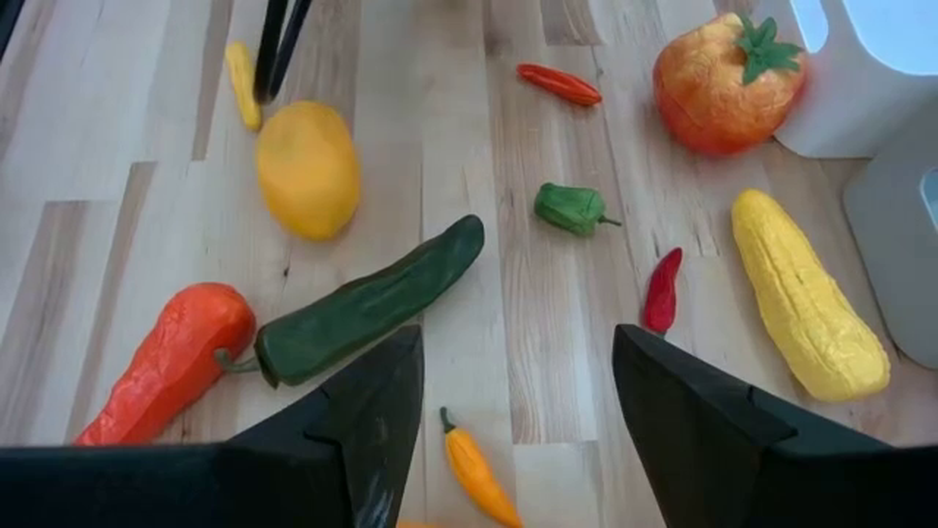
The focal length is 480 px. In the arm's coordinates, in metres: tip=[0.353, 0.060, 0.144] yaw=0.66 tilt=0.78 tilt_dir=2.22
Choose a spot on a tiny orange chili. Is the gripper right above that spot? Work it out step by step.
Tiny orange chili: pixel (562, 82)
Where the gripper would land: (491, 421)
Error right in the image ≈ 0.046 m
Error up in the image ≈ 0.210 m
Image right, in the arm's axes = (cos(yaw), sin(yaw)) = (cos(0.66), sin(0.66)) = (0.790, 0.613)
Image up, in the arm's axes = (-sin(yaw), cos(yaw)) = (-0.613, 0.790)
Move = error right * image right + error up * image up = 0.046 * (0.790, 0.613) + 0.210 * (-0.613, 0.790) = (-0.092, 0.194) m
New position = tip + move = (0.353, 0.060) + (-0.092, 0.194) = (0.261, 0.254) m
Distance to move = sqrt((-0.092)^2 + 0.194^2) = 0.215 m
Lined up (within 0.02 m)? 0.215 >= 0.02, so no
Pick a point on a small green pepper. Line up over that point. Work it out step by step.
Small green pepper: pixel (567, 206)
Where the gripper would land: (491, 421)
Error right in the image ≈ 0.042 m
Error up in the image ≈ 0.113 m
Image right, in the arm's axes = (cos(yaw), sin(yaw)) = (cos(0.66), sin(0.66)) = (0.790, 0.613)
Image up, in the arm's axes = (-sin(yaw), cos(yaw)) = (-0.613, 0.790)
Move = error right * image right + error up * image up = 0.042 * (0.790, 0.613) + 0.113 * (-0.613, 0.790) = (-0.036, 0.115) m
New position = tip + move = (0.353, 0.060) + (-0.036, 0.115) = (0.317, 0.175) m
Distance to move = sqrt((-0.036)^2 + 0.115^2) = 0.121 m
Already lined up (within 0.02 m)? 0.121 >= 0.02, so no
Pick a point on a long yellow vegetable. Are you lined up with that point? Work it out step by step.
Long yellow vegetable: pixel (825, 339)
Where the gripper would land: (491, 421)
Error right in the image ≈ 0.160 m
Error up in the image ≈ 0.035 m
Image right, in the arm's axes = (cos(yaw), sin(yaw)) = (cos(0.66), sin(0.66)) = (0.790, 0.613)
Image up, in the arm's axes = (-sin(yaw), cos(yaw)) = (-0.613, 0.790)
Move = error right * image right + error up * image up = 0.160 * (0.790, 0.613) + 0.035 * (-0.613, 0.790) = (0.105, 0.126) m
New position = tip + move = (0.353, 0.060) + (0.105, 0.126) = (0.458, 0.186) m
Distance to move = sqrt(0.105^2 + 0.126^2) = 0.164 m
Lined up (within 0.02 m)? 0.164 >= 0.02, so no
